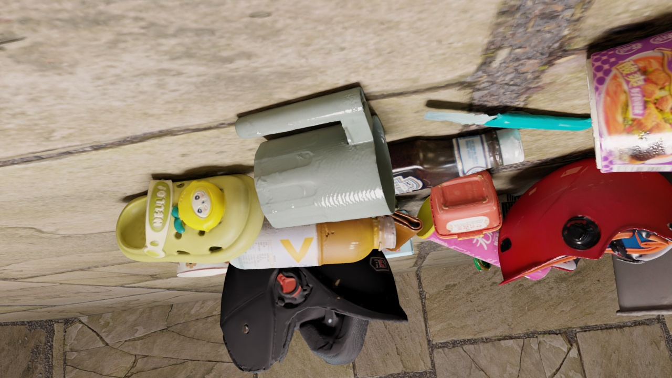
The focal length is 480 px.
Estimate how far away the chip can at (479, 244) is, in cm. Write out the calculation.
Edges: (417, 214), (545, 274)
Actual size across the line of sight ≈ 22.0 cm
Size in the image = √((545 − 417)² + (274 − 214)²) = 141 px
Depth = focal length × actual size ÷ size in the image = 480 × 22.0 ÷ 141 = 74.9 cm
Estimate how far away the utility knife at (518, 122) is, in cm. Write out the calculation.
Edges: (425, 115), (591, 125)
Actual size across the line of sight ≈ 15.2 cm
Size in the image = √((591 − 425)² + (125 − 115)²) = 166 px
Depth = focal length × actual size ÷ size in the image = 480 × 15.2 ÷ 166 = 44.0 cm
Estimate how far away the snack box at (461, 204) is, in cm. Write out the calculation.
Edges: (432, 217), (498, 199)
Actual size across the line of sight ≈ 9.2 cm
Size in the image = √((498 − 432)² + (217 − 199)²) = 68 px
Depth = focal length × actual size ÷ size in the image = 480 × 9.2 ÷ 68 = 64.9 cm
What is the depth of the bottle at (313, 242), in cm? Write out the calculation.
Edges: (239, 256), (394, 248)
Actual size across the line of sight ≈ 17.8 cm
Size in the image = √((394 − 239)² + (256 − 248)²) = 155 px
Depth = focal length × actual size ÷ size in the image = 480 × 17.8 ÷ 155 = 55.1 cm
